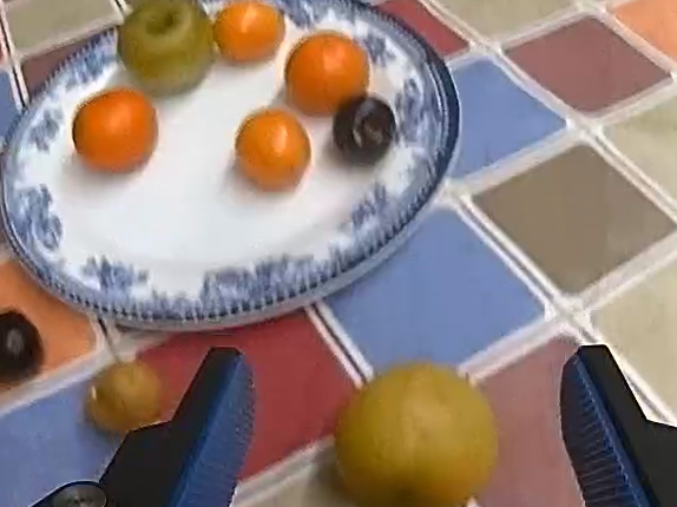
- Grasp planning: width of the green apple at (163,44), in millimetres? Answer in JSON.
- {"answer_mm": 45}
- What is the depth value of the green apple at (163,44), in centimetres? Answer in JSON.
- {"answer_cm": 32.3}
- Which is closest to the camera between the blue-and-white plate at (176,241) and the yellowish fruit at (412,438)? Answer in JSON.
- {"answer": "yellowish fruit"}
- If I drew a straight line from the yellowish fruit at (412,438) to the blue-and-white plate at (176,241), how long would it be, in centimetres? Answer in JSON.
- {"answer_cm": 14.3}
